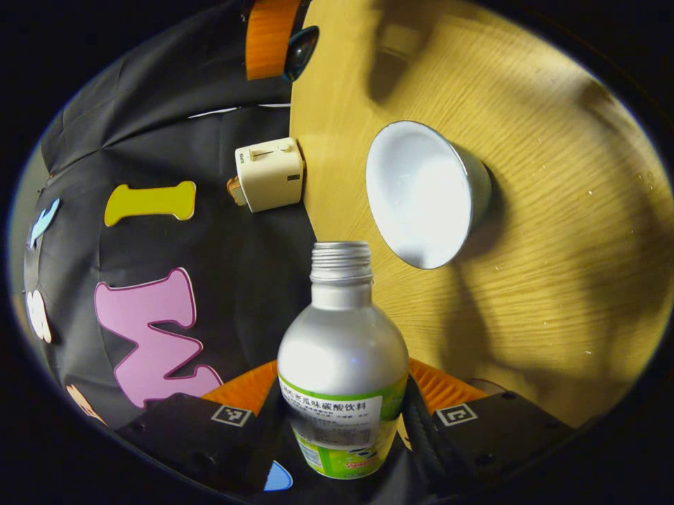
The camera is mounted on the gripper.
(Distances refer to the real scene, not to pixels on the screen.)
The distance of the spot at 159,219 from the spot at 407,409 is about 24.1 in.
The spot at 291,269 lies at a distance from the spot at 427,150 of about 17.1 in.
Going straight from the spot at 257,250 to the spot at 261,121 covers 17.5 in.
